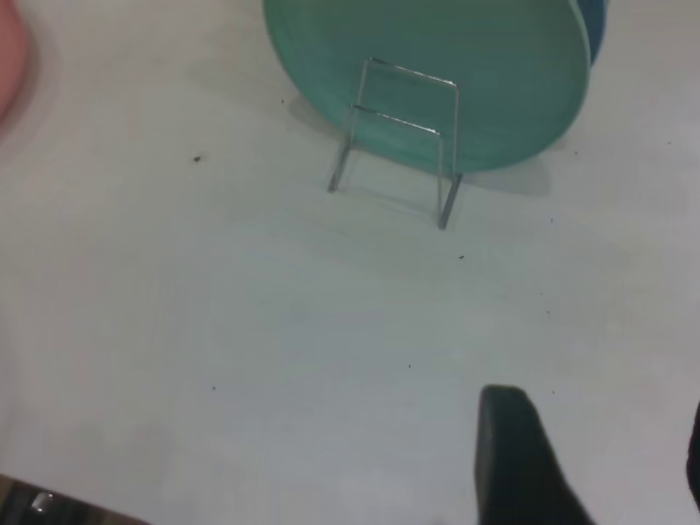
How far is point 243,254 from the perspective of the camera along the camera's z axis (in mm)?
463

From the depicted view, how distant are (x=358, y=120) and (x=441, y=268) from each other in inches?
4.80

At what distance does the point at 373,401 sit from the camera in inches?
16.58

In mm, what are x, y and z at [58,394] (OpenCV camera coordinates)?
(-182, 81, 428)

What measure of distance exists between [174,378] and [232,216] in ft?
0.40

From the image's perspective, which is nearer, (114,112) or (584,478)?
(584,478)

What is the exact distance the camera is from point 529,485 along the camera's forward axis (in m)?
0.09

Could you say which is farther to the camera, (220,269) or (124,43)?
(124,43)

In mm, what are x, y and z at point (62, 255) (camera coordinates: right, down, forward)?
(-195, -9, 466)

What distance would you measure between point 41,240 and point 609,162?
1.344ft

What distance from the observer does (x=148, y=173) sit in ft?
1.61

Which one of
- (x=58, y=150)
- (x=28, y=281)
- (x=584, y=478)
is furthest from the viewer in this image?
(x=58, y=150)

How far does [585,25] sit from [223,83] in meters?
0.27

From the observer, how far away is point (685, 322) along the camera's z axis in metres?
0.44

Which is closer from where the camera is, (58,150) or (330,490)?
(330,490)

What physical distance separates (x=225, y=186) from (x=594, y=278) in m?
0.27

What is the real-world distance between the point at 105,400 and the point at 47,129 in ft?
0.72

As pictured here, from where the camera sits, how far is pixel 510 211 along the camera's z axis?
1.549 ft

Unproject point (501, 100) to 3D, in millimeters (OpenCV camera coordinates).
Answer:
(99, -106, 420)

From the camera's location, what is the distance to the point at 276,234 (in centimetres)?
46.9

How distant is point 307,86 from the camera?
0.46 metres

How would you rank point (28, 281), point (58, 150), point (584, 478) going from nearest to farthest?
point (584, 478), point (28, 281), point (58, 150)

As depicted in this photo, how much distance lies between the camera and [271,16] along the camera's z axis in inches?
16.78
